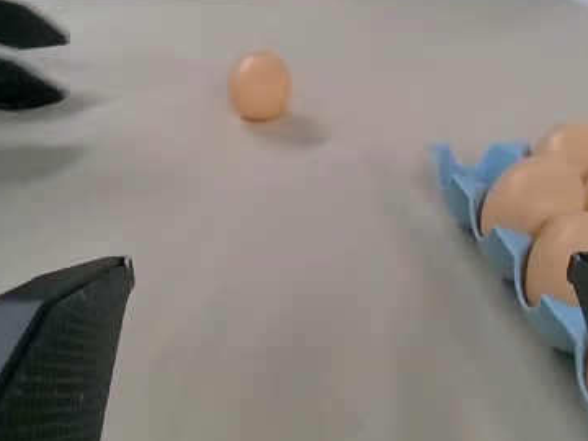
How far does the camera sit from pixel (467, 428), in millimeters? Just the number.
211
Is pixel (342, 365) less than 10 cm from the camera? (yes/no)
no
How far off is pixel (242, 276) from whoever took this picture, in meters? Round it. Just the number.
0.27
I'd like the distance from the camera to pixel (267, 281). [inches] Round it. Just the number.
11
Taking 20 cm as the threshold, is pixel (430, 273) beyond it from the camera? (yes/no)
yes
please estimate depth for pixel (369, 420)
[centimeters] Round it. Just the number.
21
